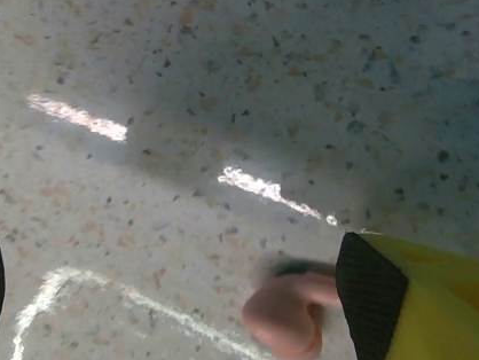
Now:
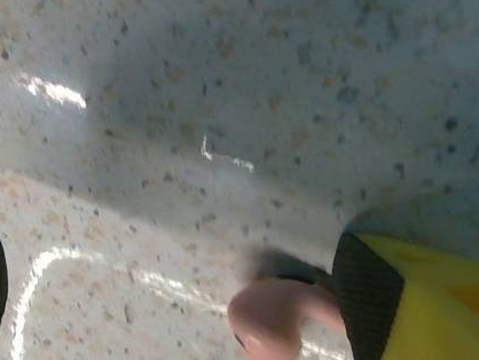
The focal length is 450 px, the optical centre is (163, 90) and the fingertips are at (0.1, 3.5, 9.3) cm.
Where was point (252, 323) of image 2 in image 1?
[263, 318]
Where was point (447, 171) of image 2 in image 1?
[440, 197]
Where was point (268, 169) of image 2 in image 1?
[285, 188]
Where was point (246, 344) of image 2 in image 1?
[259, 337]
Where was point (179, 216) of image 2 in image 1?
[205, 228]
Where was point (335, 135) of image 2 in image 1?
[344, 162]
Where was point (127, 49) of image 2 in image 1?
[168, 81]
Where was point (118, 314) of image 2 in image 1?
[143, 318]
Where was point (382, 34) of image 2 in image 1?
[385, 78]
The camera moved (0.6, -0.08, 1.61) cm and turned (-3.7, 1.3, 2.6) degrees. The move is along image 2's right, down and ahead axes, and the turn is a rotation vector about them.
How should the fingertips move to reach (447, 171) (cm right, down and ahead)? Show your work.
In image 1: (440, 197)
Lens distortion: small
With the camera's turn undone = (440, 197) rotated by (3.7, -1.3, -2.6) degrees = (427, 153)
Shift in x = 427 - 447 = -20 px
Pixels from centre = 427 - 163 = 264 px
Depth = (focal length * move right - pixels from centre * move ahead) / shift = (450 * 0.6 - 264 * 1.61) / (-20) = (270 - 425.04) / (-20) = -155.04 / (-20) = 7.8 cm
Right of the camera = (x - centre x) * depth / focal length = (447 - 163) * 7.8 / 450 = 4.9 cm
Down from the camera = (y - centre y) * depth / focal length = (171 - 90) * 7.8 / 450 = 1.4 cm
Offset = (right, down, depth) - fingertips = (4.9, 1.4, 7.8) - (0.1, 3.5, 9.3) = (4.8, -2.1, -1.5) cm
Would closing now pinch that exact spot? no
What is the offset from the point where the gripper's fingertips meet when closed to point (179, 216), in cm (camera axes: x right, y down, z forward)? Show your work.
In image 1: (205, 228)
Lens distortion: small
With the camera's turn undone = (205, 228) rotated by (3.7, -1.3, -2.6) degrees = (200, 195)
Shift in x = 200 - 179 = 21 px
Pixels from centre = 200 - 163 = 37 px
Depth = (focal length * move right - pixels from centre * move ahead) / shift = (450 * 0.6 - 37 * 1.61) / 21 = (270 - 59.57) / 21 = 210.43 / 21 = 10.0 cm
Right of the camera = (x - centre x) * depth / focal length = (179 - 163) * 10.0 / 450 = 0.4 cm
Down from the camera = (y - centre y) * depth / focal length = (216 - 90) * 10.0 / 450 = 2.8 cm
Offset = (right, down, depth) - fingertips = (0.4, 2.8, 10.0) - (0.1, 3.5, 9.3) = (0.3, -0.7, 0.7) cm
Would closing now pinch that exact spot? maybe
